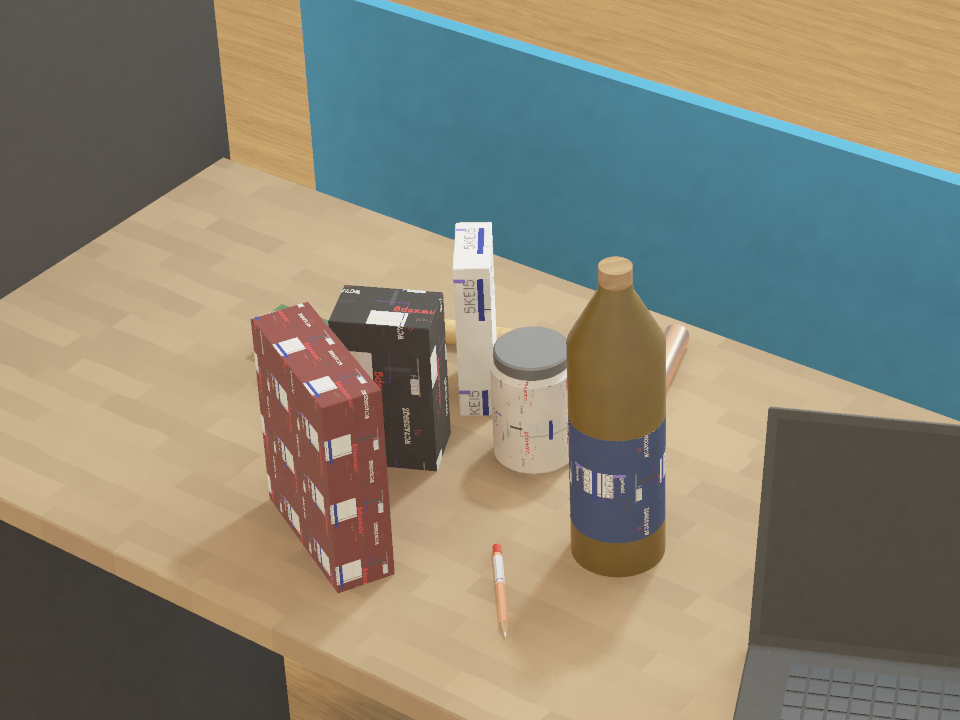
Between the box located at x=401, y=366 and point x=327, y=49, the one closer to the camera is the box located at x=401, y=366.
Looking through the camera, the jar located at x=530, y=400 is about 2.44 m away.
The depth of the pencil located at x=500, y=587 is 2.34 m.
